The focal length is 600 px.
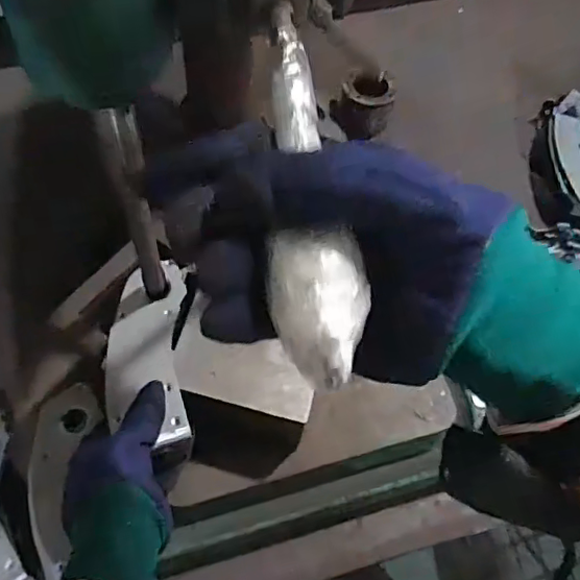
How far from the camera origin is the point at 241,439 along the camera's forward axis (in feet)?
1.805

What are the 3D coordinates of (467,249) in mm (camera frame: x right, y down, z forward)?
(62, -14, 210)

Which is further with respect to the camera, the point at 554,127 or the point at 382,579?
the point at 382,579

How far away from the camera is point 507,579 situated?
1.283 meters

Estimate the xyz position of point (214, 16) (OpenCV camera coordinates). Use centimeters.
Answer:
(-3.8, -13.6, 28.9)

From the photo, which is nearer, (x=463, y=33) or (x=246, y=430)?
(x=246, y=430)

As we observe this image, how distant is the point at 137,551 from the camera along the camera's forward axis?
1.366ft

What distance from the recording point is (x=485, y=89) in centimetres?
78.9

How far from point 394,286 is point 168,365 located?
329 mm

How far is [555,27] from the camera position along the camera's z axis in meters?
0.960

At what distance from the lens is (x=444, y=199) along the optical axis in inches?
8.33

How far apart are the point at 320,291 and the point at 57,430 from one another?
0.434 m

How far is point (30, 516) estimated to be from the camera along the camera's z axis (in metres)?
0.556

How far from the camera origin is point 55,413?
563mm

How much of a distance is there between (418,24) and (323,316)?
0.677 m

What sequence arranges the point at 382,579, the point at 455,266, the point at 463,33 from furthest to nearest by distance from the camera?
the point at 382,579, the point at 463,33, the point at 455,266

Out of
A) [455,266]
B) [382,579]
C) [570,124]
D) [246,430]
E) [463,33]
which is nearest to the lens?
[455,266]

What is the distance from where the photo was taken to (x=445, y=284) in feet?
0.704

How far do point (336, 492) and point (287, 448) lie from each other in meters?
0.071

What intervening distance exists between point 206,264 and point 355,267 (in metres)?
0.056

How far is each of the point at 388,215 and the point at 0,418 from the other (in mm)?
539

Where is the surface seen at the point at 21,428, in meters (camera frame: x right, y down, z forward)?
(-0.285, 0.145, 0.628)
